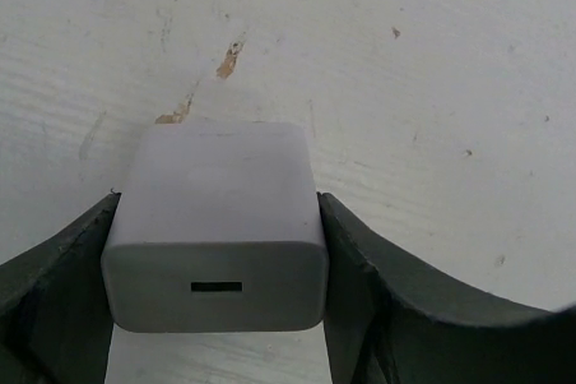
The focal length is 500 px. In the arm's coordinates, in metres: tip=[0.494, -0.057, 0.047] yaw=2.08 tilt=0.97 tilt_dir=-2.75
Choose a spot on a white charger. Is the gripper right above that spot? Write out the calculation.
White charger: pixel (214, 249)
Going straight down, the gripper lands at: (222, 204)
Offset right in the image: about -0.006 m
Offset up in the image: about -0.009 m
Image right, in the arm's axes = (cos(yaw), sin(yaw)) = (cos(2.08), sin(2.08)) = (-0.487, 0.873)
Image up, in the arm's axes = (-sin(yaw), cos(yaw)) = (-0.873, -0.487)
Move = offset right * image right + offset up * image up = -0.006 * (-0.487, 0.873) + (-0.009) * (-0.873, -0.487) = (0.011, -0.001) m
New position = tip + move = (0.494, -0.057) + (0.011, -0.001) = (0.505, -0.058) m
Distance to move = sqrt(0.011^2 + (-0.001)^2) = 0.011 m
Lined up (within 0.02 m)? 0.011 < 0.02, so yes
